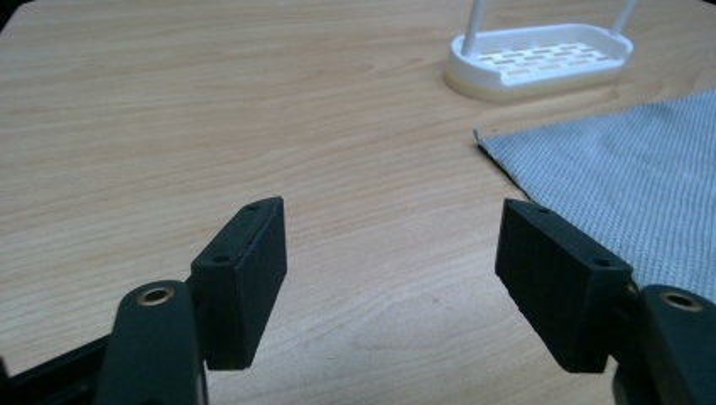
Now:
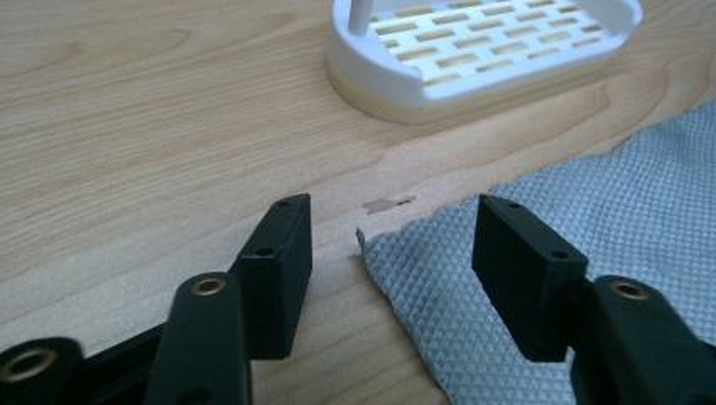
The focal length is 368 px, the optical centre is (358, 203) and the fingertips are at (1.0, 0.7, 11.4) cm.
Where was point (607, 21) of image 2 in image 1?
[611, 53]
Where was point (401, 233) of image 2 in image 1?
[494, 138]
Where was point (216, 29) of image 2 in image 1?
[384, 64]
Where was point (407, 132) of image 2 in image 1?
[492, 105]
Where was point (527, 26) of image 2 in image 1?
[560, 57]
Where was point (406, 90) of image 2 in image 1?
[492, 80]
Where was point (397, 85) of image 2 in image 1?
[487, 77]
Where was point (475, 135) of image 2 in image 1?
[531, 107]
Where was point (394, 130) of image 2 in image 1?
[485, 104]
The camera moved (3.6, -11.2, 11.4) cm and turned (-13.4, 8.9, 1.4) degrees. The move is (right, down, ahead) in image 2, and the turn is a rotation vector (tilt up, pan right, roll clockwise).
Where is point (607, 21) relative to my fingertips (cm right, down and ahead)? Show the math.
In image 1: (611, 53)
Lens distortion: small
Corrected for the turn = (611, 53) rotated by (13.4, -8.9, -1.4) degrees = (556, -45)
Shift in y = -45 − 21 = -66 px
Pixels from centre = -45 − 203 = -248 px
Depth = (focal length × move down − pixels from centre × move ahead) ÷ shift = (368 × (-11.2) − (-248) × 11.4) ÷ (-66) = (-4121.6 − (-2827.2)) ÷ (-66) = -1294.4 ÷ (-66) = 19.6 cm
Right of the camera ≈ 13.4 cm
Down from the camera ≈ -9.9 cm
From the fingertips = (right, down, depth) − fingertips = (13.4, -9.9, 19.6) − (1.0, 0.7, 11.4) = (12.4, -10.6, 8.2) cm
Between the fingers? no
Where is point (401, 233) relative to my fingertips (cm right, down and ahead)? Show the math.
In image 1: (494, 138)
Lens distortion: small
Corrected for the turn = (494, 138) rotated by (13.4, -8.9, -1.4) degrees = (436, 46)
Shift in y = 46 − 233 = -187 px
Pixels from centre = 46 − 203 = -157 px
Depth = (focal length × move down − pixels from centre × move ahead) ÷ shift = (368 × (-11.2) − (-157) × 11.4) ÷ (-187) = (-4121.6 − (-1789.8)) ÷ (-187) = -2331.8 ÷ (-187) = 12.5 cm
Right of the camera = (x − centre x) × depth ÷ focal length = (401 − 358) × 12.5 ÷ 368 = 1.5 cm
Down from the camera = (y − centre y) × depth ÷ focal length = (233 − 203) × 12.5 ÷ 368 = 1.0 cm
From the fingertips = (right, down, depth) − fingertips = (1.5, 1.0, 12.5) − (1.0, 0.7, 11.4) = (0.5, 0.3, 1.1) cm
Between the fingers? maybe
